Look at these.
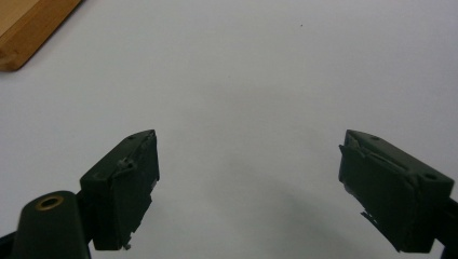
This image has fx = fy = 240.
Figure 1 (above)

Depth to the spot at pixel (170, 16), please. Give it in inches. Estimated at 8.9 inches.
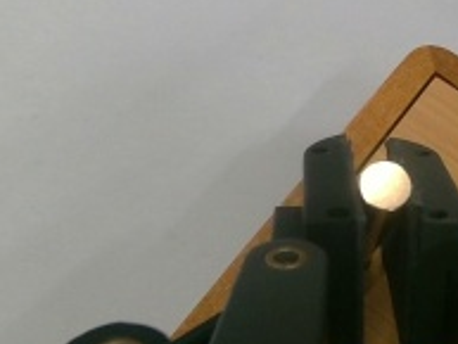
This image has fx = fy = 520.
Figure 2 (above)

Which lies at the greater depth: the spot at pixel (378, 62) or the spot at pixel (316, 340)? The spot at pixel (378, 62), by depth.
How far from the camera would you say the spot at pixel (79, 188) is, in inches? Looks like 6.9 inches.
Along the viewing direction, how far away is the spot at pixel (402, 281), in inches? It's about 3.4 inches away.
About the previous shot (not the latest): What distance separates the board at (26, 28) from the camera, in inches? 7.4 inches, roughly.
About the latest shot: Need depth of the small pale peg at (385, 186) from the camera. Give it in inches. 3.7 inches, roughly.
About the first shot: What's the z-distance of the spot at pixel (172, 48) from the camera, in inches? 7.9 inches or so.
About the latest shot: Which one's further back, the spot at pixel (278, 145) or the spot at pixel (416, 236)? It would be the spot at pixel (278, 145).
